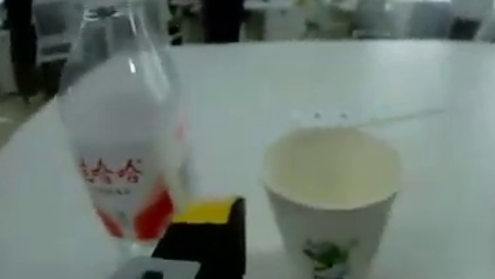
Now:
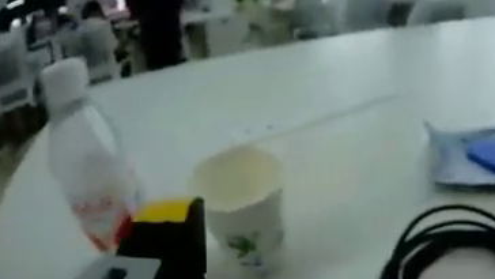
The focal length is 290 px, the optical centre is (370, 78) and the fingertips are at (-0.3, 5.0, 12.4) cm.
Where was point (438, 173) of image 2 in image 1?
out of view
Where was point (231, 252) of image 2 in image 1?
[305, 262]
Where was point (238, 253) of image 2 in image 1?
[316, 266]
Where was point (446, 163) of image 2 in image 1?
out of view
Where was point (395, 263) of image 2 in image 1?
out of view
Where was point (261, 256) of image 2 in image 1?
[348, 271]
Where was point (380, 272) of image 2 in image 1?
out of view
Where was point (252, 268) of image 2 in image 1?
out of view
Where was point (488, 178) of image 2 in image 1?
out of view
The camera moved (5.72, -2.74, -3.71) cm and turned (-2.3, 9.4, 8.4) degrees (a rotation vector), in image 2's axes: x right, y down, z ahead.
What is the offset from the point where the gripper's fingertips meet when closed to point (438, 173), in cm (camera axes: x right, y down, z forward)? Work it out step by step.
Same point in image 1: out of view, so can't triangulate
Depth by eye ≈ 27.7 cm
Right of the camera ≈ 7.0 cm
Down from the camera ≈ 9.6 cm
From the fingertips = (right, down, depth) - fingertips = (7.0, 9.6, 27.7) - (-0.3, 5.0, 12.4) = (7.3, 4.6, 15.3) cm
Would the fingertips close on that exact spot? no
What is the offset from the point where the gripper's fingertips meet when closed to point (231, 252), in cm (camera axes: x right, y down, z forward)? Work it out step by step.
Same point in image 1: (305, 262)
Lens distortion: too large to triangulate
Depth by eye ≈ 15.5 cm
Right of the camera ≈ -9.5 cm
Down from the camera ≈ 11.9 cm
From the fingertips = (right, down, depth) - fingertips = (-9.5, 11.9, 15.5) - (-0.3, 5.0, 12.4) = (-9.2, 6.9, 3.1) cm
Would the fingertips close on that exact spot? no
